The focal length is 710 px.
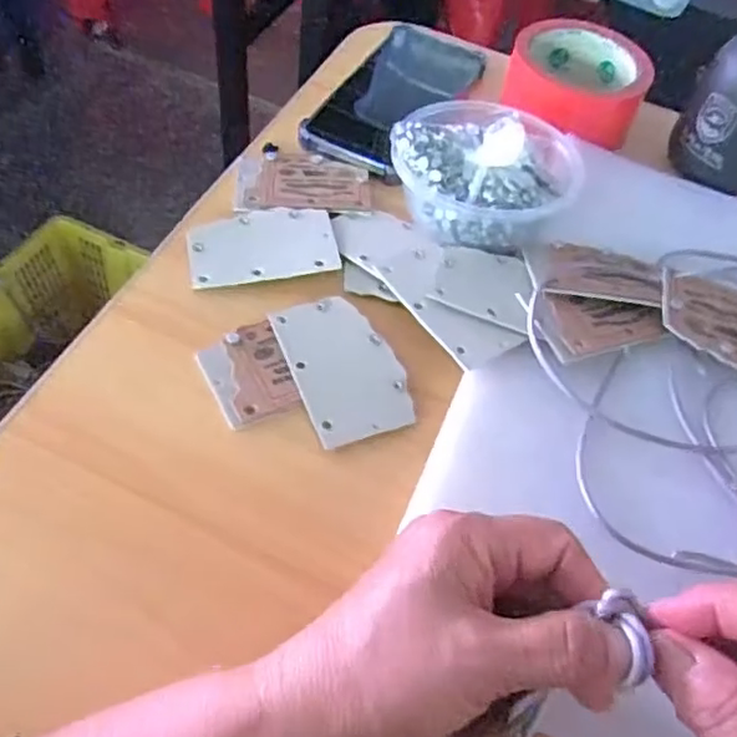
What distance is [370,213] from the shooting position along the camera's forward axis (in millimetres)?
445

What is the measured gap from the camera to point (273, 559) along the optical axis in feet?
1.037

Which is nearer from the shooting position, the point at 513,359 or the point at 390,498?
the point at 390,498

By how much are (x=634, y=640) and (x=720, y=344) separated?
0.218 m

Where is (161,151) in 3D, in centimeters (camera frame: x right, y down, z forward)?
(-53.6, -56.1, 183.0)

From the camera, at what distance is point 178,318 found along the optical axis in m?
0.388

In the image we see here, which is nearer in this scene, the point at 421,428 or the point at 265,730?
the point at 265,730

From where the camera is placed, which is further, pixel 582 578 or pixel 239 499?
pixel 239 499

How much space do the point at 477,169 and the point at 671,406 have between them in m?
0.168

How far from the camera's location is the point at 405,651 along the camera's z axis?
0.215 metres

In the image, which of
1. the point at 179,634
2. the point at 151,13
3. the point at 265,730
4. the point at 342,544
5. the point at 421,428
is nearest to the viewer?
the point at 265,730

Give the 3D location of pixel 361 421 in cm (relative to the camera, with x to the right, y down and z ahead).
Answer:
(-0.3, 2.7, 35.9)

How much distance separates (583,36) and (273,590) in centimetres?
46.2

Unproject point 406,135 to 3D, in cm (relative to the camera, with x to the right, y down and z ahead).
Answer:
(2.2, -13.3, 40.4)

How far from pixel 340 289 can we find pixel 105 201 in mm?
1565

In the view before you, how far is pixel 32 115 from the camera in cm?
163.8

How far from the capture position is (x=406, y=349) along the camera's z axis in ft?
1.259

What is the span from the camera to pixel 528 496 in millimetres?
335

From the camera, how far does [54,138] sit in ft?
5.537

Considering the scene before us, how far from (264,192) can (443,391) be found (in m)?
0.178

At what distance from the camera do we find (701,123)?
47.1 cm

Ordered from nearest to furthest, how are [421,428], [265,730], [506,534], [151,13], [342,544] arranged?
[265,730] < [506,534] < [342,544] < [421,428] < [151,13]

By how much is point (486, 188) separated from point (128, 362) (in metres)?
0.218
